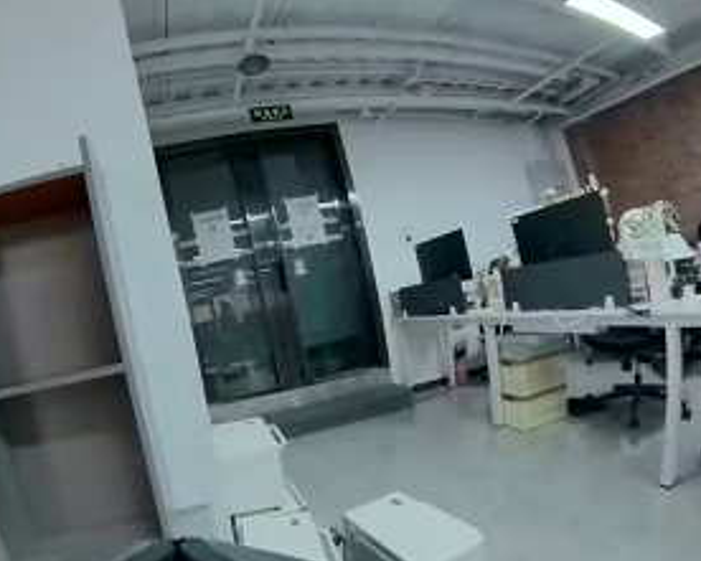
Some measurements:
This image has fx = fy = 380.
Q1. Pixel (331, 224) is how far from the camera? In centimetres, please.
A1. That's 372.2 centimetres.

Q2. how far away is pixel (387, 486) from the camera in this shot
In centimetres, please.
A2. Somewhere near 205.0 centimetres.

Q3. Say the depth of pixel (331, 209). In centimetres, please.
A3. The camera is 374.3 centimetres from pixel (331, 209).

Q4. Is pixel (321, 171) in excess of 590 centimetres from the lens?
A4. No.

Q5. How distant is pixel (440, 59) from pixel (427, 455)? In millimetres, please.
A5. Straight line: 2961 millimetres.

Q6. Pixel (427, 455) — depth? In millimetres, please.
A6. That's 2391 millimetres.

